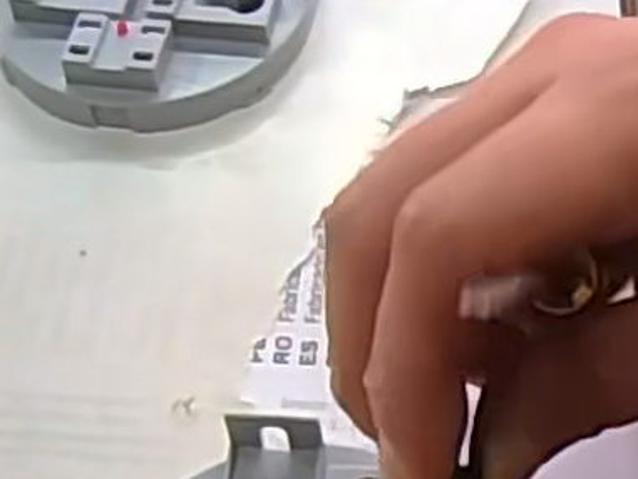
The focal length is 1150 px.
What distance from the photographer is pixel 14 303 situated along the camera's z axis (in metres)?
0.33

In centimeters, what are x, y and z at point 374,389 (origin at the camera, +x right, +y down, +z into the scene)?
(0.9, 2.5, 19.0)

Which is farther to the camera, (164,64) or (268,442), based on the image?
(164,64)

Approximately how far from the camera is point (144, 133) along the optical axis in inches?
14.01

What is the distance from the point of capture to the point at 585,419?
20.8cm

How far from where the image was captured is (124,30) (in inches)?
13.88

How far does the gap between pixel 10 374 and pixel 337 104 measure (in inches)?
4.94

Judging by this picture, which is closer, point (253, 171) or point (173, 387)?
point (173, 387)

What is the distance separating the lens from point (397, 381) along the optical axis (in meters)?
0.19

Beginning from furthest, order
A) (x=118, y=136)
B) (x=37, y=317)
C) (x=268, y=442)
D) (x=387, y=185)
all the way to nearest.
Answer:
(x=118, y=136), (x=37, y=317), (x=268, y=442), (x=387, y=185)

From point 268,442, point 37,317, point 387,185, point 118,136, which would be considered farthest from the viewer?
point 118,136

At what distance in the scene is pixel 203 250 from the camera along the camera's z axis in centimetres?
33.1

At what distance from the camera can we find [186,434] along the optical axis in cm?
29.8

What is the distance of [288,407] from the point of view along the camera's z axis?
30.2cm

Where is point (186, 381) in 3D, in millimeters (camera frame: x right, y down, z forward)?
(-35, 38, 308)

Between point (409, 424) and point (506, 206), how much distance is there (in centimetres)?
3.9

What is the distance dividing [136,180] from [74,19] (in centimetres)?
5.9

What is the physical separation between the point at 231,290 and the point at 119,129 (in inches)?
2.74

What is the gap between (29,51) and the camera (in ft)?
1.18

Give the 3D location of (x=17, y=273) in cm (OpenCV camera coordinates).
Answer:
(-8.6, 1.0, 33.1)

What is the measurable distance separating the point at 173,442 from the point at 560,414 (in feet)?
0.40

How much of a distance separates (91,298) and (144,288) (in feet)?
0.05

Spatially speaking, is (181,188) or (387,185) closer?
(387,185)
